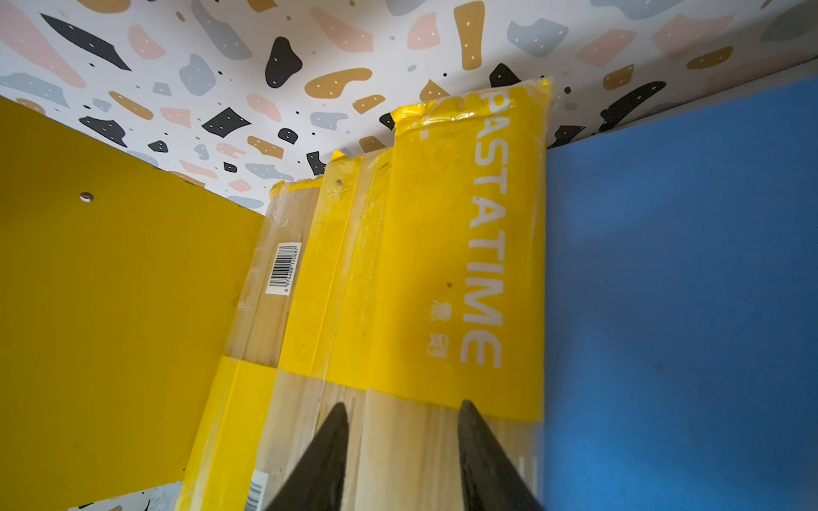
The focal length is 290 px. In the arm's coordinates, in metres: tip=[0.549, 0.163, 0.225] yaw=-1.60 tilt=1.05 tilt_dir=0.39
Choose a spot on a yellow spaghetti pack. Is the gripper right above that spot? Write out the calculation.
Yellow spaghetti pack: at (458, 328)
Going straight down, the gripper lands at: (429, 414)
Gap right in the picture ≈ 0.014 m
Gap up in the picture ≈ 0.028 m
Picture right, in the arm's axes = (cos(yaw), sin(yaw)) = (cos(-1.60), sin(-1.60)) = (-0.029, -1.000)
Picture up, in the arm's axes = (-sin(yaw), cos(yaw)) = (1.000, -0.029)
Move = gap right * picture right + gap up * picture up = 0.014 * (-0.029, -1.000) + 0.028 * (1.000, -0.029) = (0.028, -0.015) m
Goal = tip + move = (0.549, 0.163) + (0.028, -0.015) = (0.577, 0.148) m
Length of the move = sqrt(0.028^2 + (-0.015)^2) = 0.032 m
Lined up (within 0.02 m)? 0.032 >= 0.02, so no
